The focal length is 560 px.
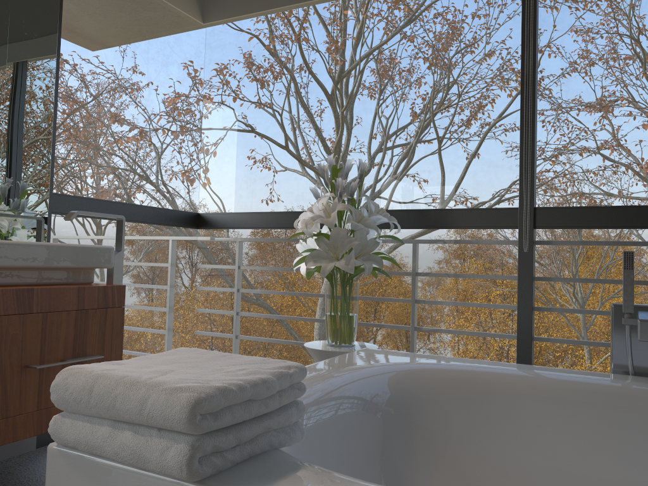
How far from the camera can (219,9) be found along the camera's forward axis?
10.5 feet

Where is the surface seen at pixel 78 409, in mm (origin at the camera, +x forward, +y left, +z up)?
(882, 386, -270)

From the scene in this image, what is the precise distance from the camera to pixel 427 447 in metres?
1.63

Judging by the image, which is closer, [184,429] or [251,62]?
[184,429]

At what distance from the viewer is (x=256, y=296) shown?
50.4 feet

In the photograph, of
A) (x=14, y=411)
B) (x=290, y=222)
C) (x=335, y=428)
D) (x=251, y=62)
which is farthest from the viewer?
(x=251, y=62)

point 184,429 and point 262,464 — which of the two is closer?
point 184,429

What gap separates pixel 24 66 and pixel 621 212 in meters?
2.48

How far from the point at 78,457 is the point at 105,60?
4.90 metres

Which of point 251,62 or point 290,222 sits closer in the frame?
point 290,222

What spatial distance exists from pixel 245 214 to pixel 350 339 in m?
1.14

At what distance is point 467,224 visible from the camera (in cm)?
254

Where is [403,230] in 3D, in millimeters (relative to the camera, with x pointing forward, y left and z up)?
(4733, -670, 57)

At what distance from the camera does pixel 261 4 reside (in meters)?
3.08

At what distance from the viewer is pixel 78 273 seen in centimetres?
208

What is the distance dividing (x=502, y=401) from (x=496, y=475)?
0.21 metres

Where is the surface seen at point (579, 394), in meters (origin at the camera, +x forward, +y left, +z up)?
(1.60, -0.73, -0.45)

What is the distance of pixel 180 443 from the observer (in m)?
0.78

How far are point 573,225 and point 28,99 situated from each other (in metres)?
2.30

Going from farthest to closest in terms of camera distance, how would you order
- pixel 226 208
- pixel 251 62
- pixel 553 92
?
pixel 251 62
pixel 226 208
pixel 553 92

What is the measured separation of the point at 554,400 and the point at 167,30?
8369mm

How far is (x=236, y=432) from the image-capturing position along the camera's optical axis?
0.84 meters

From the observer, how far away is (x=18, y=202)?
2.25 meters
